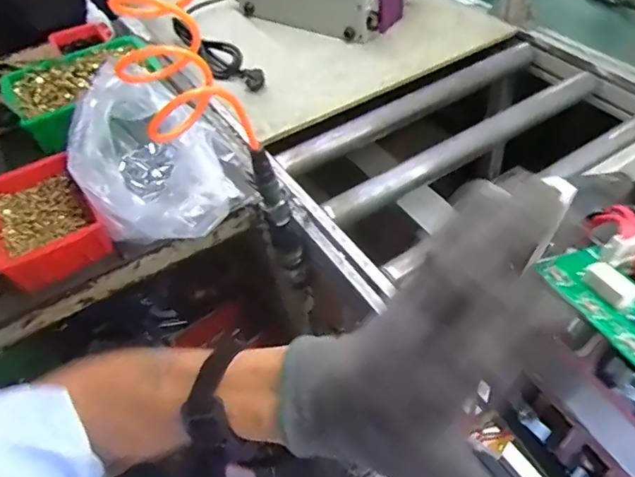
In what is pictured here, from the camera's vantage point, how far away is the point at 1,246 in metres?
0.709

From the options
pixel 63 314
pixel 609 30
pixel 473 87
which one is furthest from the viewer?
pixel 609 30

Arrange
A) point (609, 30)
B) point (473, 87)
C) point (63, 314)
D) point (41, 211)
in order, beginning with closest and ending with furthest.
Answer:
point (63, 314) < point (41, 211) < point (473, 87) < point (609, 30)

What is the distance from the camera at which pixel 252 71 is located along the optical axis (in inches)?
39.04

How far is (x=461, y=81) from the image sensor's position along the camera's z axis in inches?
39.58

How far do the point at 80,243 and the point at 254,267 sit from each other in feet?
1.481

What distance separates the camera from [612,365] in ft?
0.754

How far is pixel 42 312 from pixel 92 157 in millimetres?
209

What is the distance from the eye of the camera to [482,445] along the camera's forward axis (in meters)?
0.470

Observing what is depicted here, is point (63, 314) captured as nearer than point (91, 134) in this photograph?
Yes

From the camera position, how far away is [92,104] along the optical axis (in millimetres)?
749

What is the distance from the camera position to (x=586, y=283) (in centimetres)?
24.9

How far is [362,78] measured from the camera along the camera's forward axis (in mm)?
1004

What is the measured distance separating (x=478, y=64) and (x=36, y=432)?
0.971 meters

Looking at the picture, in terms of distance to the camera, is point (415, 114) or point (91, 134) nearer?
point (91, 134)

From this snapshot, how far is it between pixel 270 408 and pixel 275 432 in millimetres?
14

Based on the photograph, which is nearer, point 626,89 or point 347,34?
point 626,89

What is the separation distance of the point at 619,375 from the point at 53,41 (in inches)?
47.29

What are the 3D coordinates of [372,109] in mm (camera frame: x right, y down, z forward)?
(103, -238, 956)

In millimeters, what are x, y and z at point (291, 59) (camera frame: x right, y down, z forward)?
(-50, -357, 1045)

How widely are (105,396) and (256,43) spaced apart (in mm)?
909

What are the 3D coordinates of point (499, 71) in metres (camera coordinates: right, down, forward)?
(0.367, -0.336, 1.033)

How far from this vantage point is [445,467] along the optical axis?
23.6 cm
